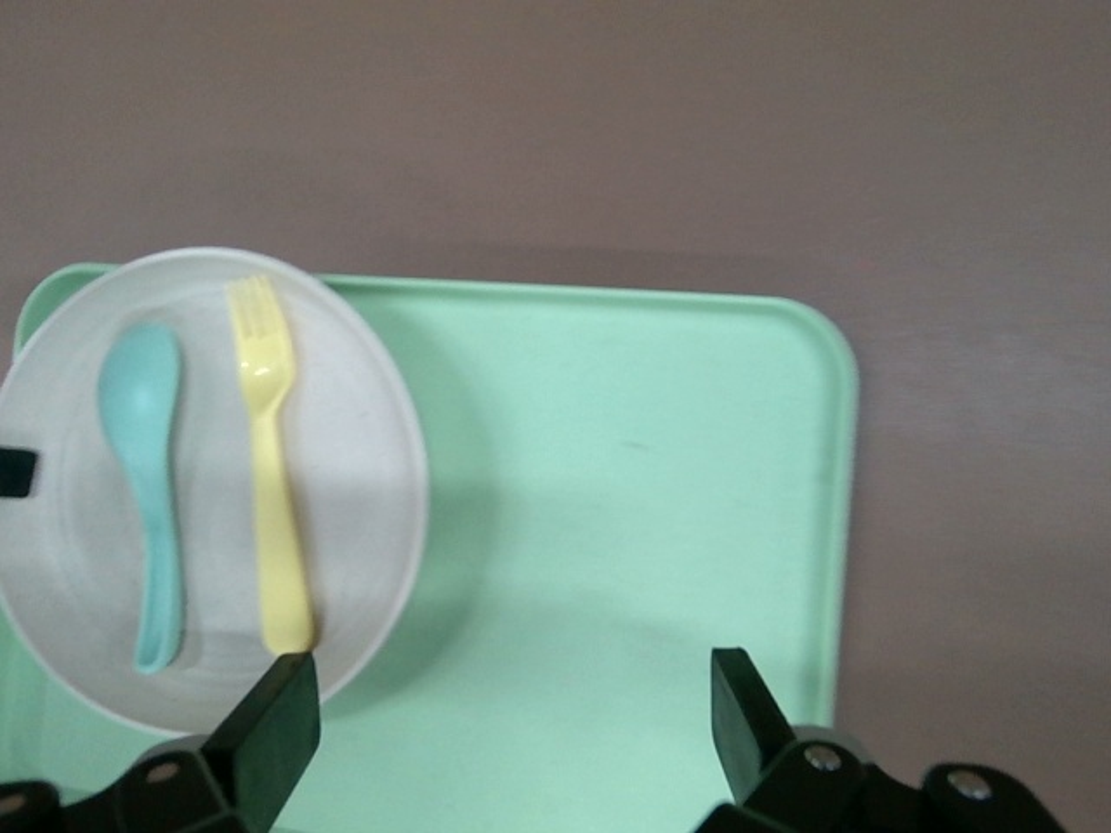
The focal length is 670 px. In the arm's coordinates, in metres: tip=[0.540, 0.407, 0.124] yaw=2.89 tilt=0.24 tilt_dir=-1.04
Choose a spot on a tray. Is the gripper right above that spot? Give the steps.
Tray: at (643, 450)
Going straight down, the gripper lands at: (580, 578)
Error right in the picture: about 0.027 m
Error up in the picture: about 0.053 m
Picture right, in the arm's axes = (cos(yaw), sin(yaw)) = (cos(2.89), sin(2.89)) = (-0.969, 0.249)
Picture up, in the arm's axes = (-sin(yaw), cos(yaw)) = (-0.249, -0.969)
Move = error right * picture right + error up * picture up = 0.027 * (-0.969, 0.249) + 0.053 * (-0.249, -0.969) = (-0.039, -0.045) m
Target = tip + move = (0.540, 0.407) + (-0.039, -0.045) = (0.501, 0.362) m
Distance to move = sqrt((-0.039)^2 + (-0.045)^2) = 0.060 m
Lined up (within 0.02 m)? 0.060 >= 0.02, so no
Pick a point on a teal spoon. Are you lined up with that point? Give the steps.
Teal spoon: at (136, 391)
Going straight down, the gripper lands at: (580, 578)
Error right in the picture: about -0.195 m
Error up in the picture: about 0.082 m
Picture right, in the arm's axes = (cos(yaw), sin(yaw)) = (cos(2.89), sin(2.89)) = (-0.969, 0.249)
Picture up, in the arm's axes = (-sin(yaw), cos(yaw)) = (-0.249, -0.969)
Move = error right * picture right + error up * picture up = -0.195 * (-0.969, 0.249) + 0.082 * (-0.249, -0.969) = (0.169, -0.128) m
Target = tip + move = (0.540, 0.407) + (0.169, -0.128) = (0.709, 0.279) m
Distance to move = sqrt(0.169^2 + (-0.128)^2) = 0.212 m
Lined up (within 0.02 m)? 0.212 >= 0.02, so no
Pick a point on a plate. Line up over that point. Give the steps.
Plate: at (72, 550)
Going straight down, the gripper lands at: (580, 578)
Error right in the picture: about -0.228 m
Error up in the picture: about 0.011 m
Picture right, in the arm's axes = (cos(yaw), sin(yaw)) = (cos(2.89), sin(2.89)) = (-0.969, 0.249)
Picture up, in the arm's axes = (-sin(yaw), cos(yaw)) = (-0.249, -0.969)
Move = error right * picture right + error up * picture up = -0.228 * (-0.969, 0.249) + 0.011 * (-0.249, -0.969) = (0.218, -0.067) m
Target = tip + move = (0.540, 0.407) + (0.218, -0.067) = (0.758, 0.340) m
Distance to move = sqrt(0.218^2 + (-0.067)^2) = 0.228 m
Lined up before moving (within 0.02 m)? 0.228 >= 0.02, so no
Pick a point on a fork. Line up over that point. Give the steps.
Fork: at (264, 346)
Going straight down, the gripper lands at: (580, 578)
Error right in the picture: about -0.135 m
Error up in the picture: about 0.100 m
Picture right, in the arm's axes = (cos(yaw), sin(yaw)) = (cos(2.89), sin(2.89)) = (-0.969, 0.249)
Picture up, in the arm's axes = (-sin(yaw), cos(yaw)) = (-0.249, -0.969)
Move = error right * picture right + error up * picture up = -0.135 * (-0.969, 0.249) + 0.100 * (-0.249, -0.969) = (0.106, -0.131) m
Target = tip + move = (0.540, 0.407) + (0.106, -0.131) = (0.646, 0.276) m
Distance to move = sqrt(0.106^2 + (-0.131)^2) = 0.169 m
Lined up before moving (within 0.02 m)? 0.169 >= 0.02, so no
